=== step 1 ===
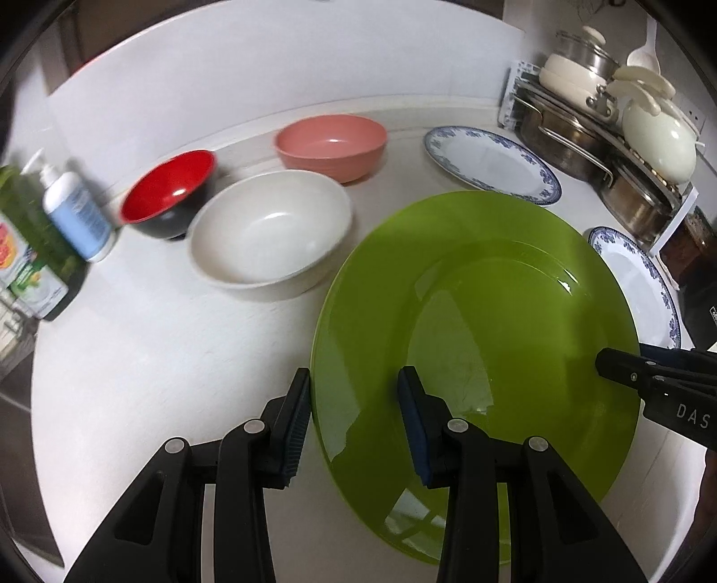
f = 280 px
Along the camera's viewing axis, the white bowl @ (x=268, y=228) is 0.23 m out.
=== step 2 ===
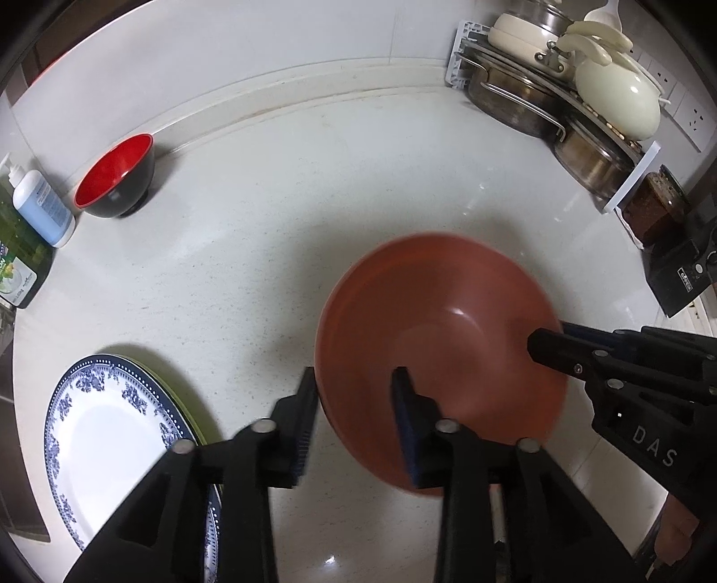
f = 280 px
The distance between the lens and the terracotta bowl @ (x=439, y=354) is 0.15 m.
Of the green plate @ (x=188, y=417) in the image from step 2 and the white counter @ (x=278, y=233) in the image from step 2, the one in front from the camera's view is the green plate.
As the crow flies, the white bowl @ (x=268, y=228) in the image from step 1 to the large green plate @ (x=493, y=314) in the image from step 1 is 0.20 m.
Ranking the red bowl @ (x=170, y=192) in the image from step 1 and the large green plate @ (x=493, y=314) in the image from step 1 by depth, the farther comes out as the red bowl.
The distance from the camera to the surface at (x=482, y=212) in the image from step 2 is 0.24 m.
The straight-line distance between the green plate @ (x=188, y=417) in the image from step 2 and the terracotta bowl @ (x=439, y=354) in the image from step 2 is 0.16 m.
